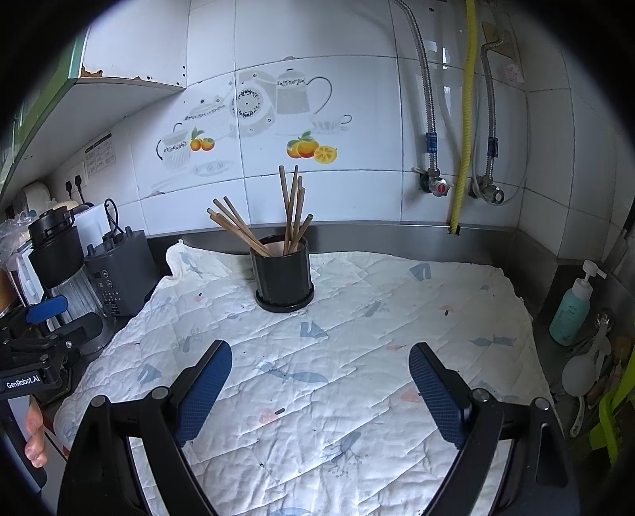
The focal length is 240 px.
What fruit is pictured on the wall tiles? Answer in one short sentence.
The tiles show orange citrus fruit, like oranges.
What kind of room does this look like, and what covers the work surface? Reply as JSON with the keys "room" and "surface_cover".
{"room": "kitchen", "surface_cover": "white quilted cloth"}
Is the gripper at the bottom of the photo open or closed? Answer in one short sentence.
The gripper is open.
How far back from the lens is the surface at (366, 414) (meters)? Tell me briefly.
0.250 m or so.
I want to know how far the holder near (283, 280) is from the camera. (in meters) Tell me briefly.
0.405 m, roughly.
